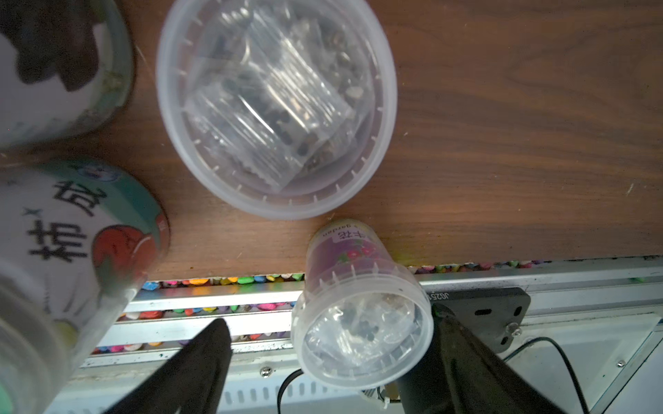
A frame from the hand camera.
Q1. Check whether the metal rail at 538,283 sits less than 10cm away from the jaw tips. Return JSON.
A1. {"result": false}

